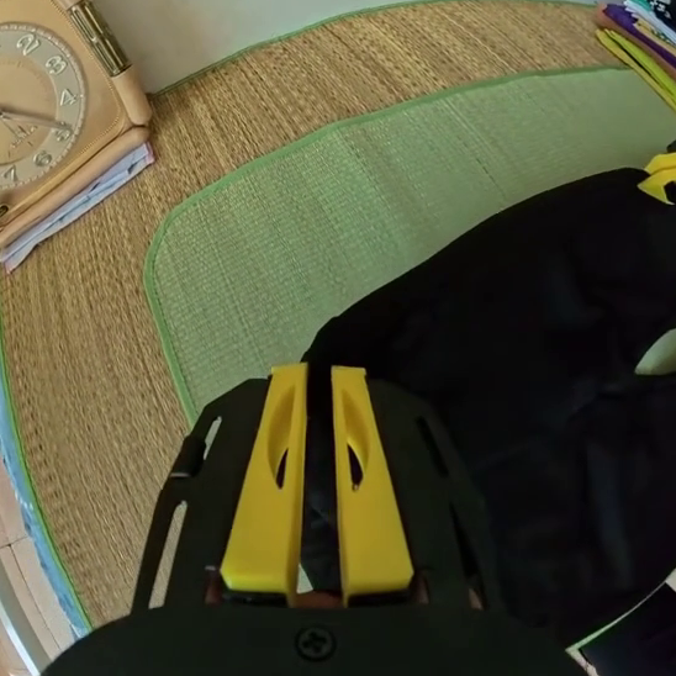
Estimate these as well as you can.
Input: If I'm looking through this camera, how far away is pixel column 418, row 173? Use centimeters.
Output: Approximately 50.6 cm.
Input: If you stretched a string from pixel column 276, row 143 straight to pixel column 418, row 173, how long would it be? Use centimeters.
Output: Estimated: 23.5 cm.
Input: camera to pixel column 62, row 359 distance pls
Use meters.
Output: It's 0.474 m away.
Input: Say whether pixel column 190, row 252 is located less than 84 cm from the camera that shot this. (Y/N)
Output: Y
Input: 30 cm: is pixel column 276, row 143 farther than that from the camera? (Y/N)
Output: Y
